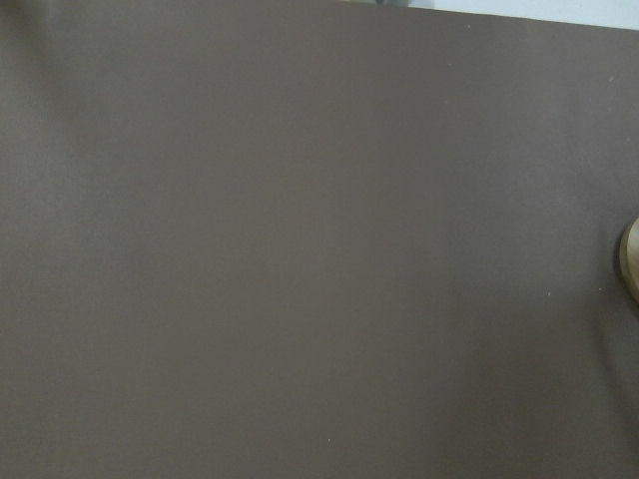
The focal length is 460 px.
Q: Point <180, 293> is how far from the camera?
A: Maybe 37.3 centimetres.
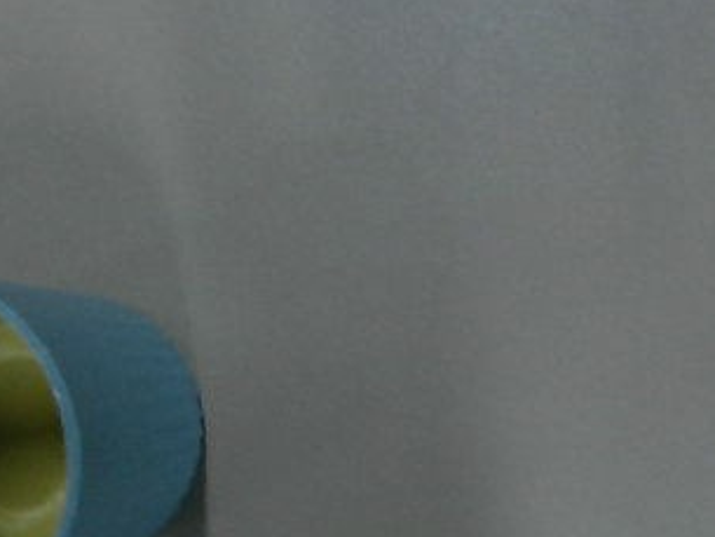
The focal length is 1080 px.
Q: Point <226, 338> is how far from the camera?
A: Maybe 31.6 centimetres.
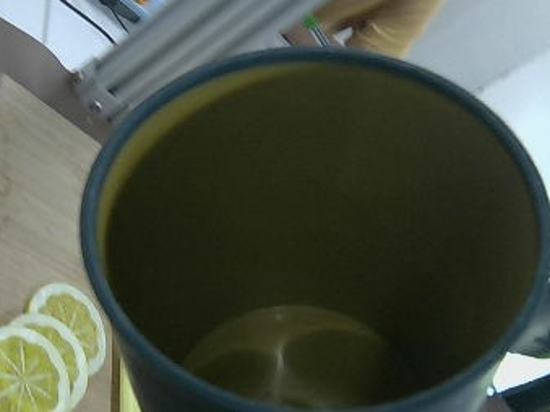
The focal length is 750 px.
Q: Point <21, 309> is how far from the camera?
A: Maybe 41.6 centimetres.
